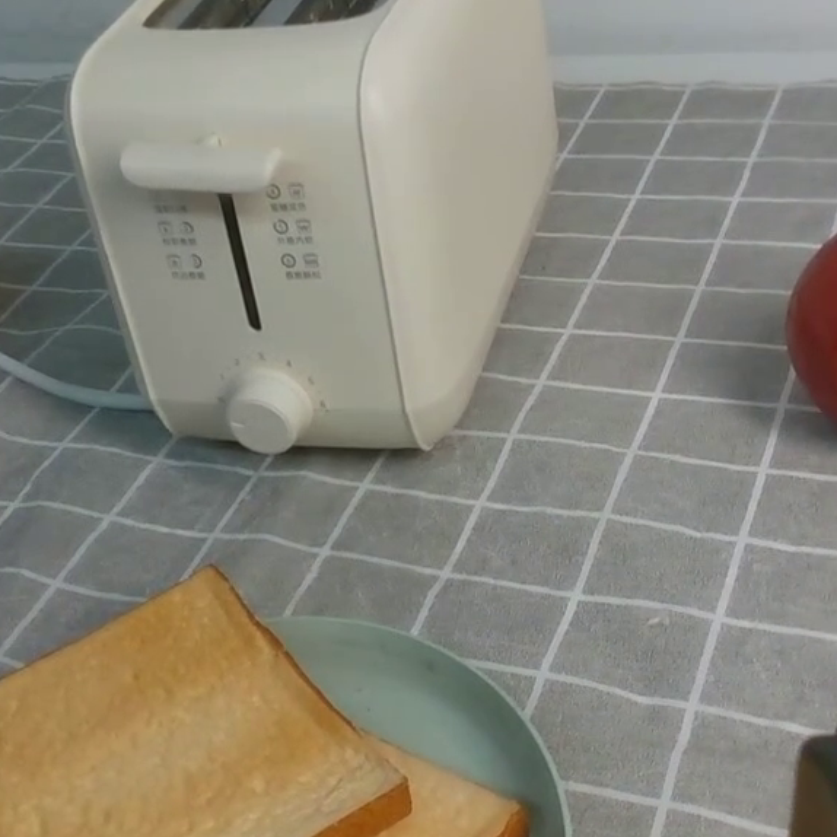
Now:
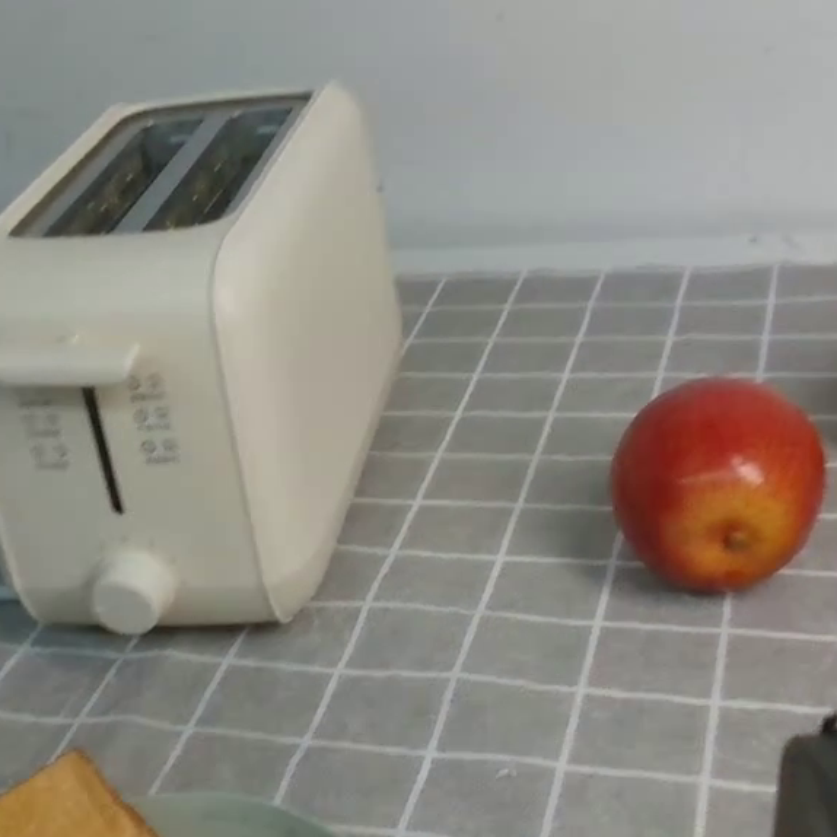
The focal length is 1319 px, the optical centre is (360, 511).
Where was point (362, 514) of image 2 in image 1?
[509, 340]
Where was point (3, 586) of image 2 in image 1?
[138, 396]
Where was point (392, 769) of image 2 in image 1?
[536, 608]
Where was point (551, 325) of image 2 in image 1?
[721, 144]
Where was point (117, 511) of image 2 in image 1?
[254, 326]
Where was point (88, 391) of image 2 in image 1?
[225, 198]
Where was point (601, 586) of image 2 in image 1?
[768, 431]
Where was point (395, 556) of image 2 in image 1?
[543, 387]
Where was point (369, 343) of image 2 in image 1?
[530, 155]
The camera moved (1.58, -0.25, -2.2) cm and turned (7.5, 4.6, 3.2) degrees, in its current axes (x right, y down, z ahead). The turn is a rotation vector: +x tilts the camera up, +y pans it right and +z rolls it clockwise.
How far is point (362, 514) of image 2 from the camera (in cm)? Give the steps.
Match in image 1: (509, 340)
Lens distortion: small
Without the rotation = (509, 340) rotated by (-7.5, -4.6, -3.2) degrees = (397, 509)
Disparity in x = 397 - 362 = 35 px
Pixels from centre = 397 - 360 = 37 px
Depth = (focal length * move right - pixels from centre * move ahead) / disparity = (1319 * 1.58 - 37 * (-2.2)) / 35 = (2084.02 - (-81.4)) / 35 = 2165.42 / 35 = 61.9 cm
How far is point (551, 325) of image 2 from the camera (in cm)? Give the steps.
Match in image 1: (721, 144)
Lens distortion: small
Without the rotation = (721, 144) rotated by (-7.5, -4.6, -3.2) degrees = (586, 314)
Disparity in x = 586 - 551 = 35 px
Pixels from centre = 586 - 360 = 226 px
Depth = (focal length * move right - pixels from centre * move ahead) / disparity = (1319 * 1.58 - 226 * (-2.2)) / 35 = (2084.02 - (-497.2)) / 35 = 2581.22 / 35 = 73.7 cm
